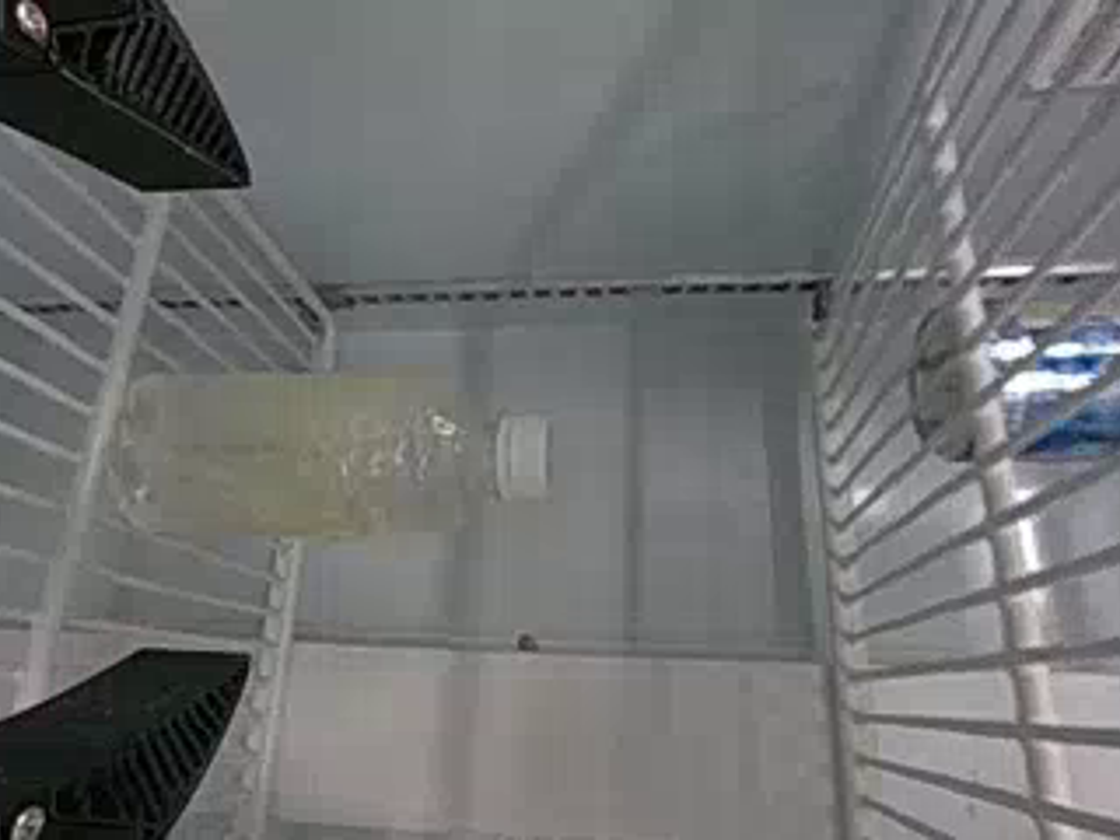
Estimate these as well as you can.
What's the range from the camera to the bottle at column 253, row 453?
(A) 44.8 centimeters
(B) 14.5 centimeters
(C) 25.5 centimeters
C

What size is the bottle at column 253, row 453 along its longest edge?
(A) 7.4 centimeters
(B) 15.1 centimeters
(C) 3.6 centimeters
B

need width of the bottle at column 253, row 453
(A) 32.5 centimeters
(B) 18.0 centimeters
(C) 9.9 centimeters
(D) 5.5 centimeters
D

